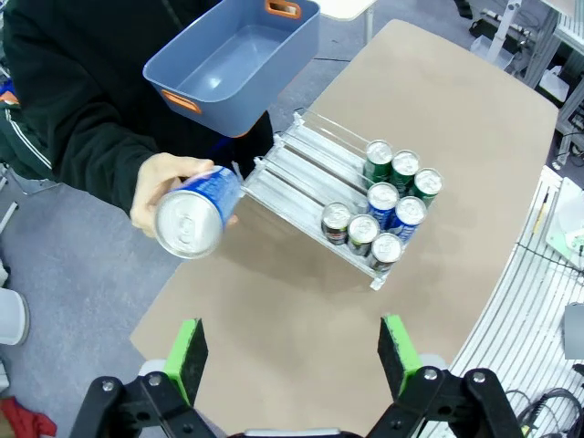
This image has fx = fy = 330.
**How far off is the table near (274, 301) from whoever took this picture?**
approximately 0.660m

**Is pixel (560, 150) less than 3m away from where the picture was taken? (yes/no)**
yes

